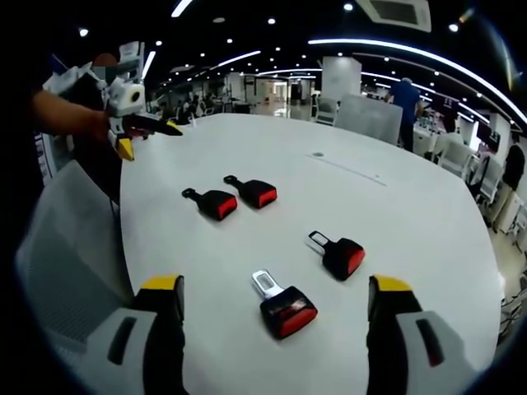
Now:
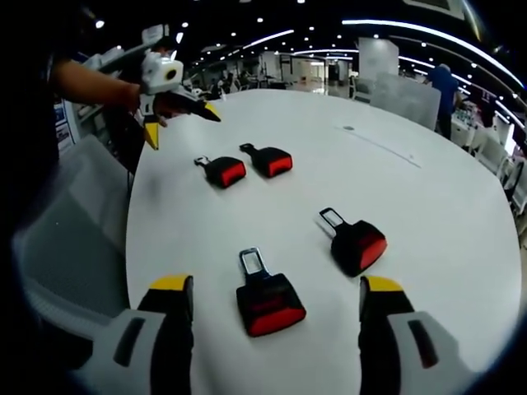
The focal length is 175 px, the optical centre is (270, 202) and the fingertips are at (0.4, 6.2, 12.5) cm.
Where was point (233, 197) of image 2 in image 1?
[230, 228]
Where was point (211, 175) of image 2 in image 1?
[204, 208]
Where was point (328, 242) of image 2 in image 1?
[319, 258]
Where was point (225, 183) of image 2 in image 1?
[220, 215]
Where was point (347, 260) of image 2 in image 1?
[337, 269]
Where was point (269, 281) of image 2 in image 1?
[285, 293]
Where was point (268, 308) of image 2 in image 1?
[291, 313]
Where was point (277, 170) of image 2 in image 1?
[265, 202]
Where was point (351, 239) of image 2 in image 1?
[338, 252]
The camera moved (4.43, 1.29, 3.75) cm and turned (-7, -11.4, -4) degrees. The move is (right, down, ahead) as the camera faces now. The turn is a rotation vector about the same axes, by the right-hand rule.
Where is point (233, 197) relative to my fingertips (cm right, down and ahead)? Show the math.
Match in image 1: (230, 228)
Lens distortion: small
Corrected for the turn = (230, 228) rotated by (7, 11.4, 4) degrees = (265, 204)
Parallax in x = 265 - 233 = 32 px
Pixels from centre = 265 - 270 = -5 px
Depth = (focal length * move right - pixels from centre * move ahead) / parallax = (175 * 4.43 - (-5) * 3.75) / 32 = (775.25 - (-18.75)) / 32 = 794 / 32 = 24.8 cm
Right of the camera = (x - centre x) * depth / focal length = (233 - 270) * 24.8 / 175 = -5.2 cm
Down from the camera = (y - centre y) * depth / focal length = (197 - 202) * 24.8 / 175 = -0.7 cm
Offset = (right, down, depth) - fingertips = (-5.2, -0.7, 24.8) - (0.4, 6.2, 12.5) = (-5.6, -6.9, 12.3) cm
If I closed now, would that point be between the fingertips? no
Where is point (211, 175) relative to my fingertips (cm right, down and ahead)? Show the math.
Match in image 1: (204, 208)
Lens distortion: small
Corrected for the turn = (204, 208) rotated by (7, 11.4, 4) degrees = (242, 184)
Parallax in x = 242 - 211 = 31 px
Pixels from centre = 242 - 270 = -28 px
Depth = (focal length * move right - pixels from centre * move ahead) / parallax = (175 * 4.43 - (-28) * 3.75) / 31 = (775.25 - (-105)) / 31 = 880.25 / 31 = 28.4 cm
Right of the camera ~ -10.1 cm
Down from the camera ~ -4.6 cm
Offset = (right, down, depth) - fingertips = (-10.1, -4.6, 28.4) - (0.4, 6.2, 12.5) = (-10.5, -10.8, 15.9) cm
If I closed now, would that point be between the fingertips? no
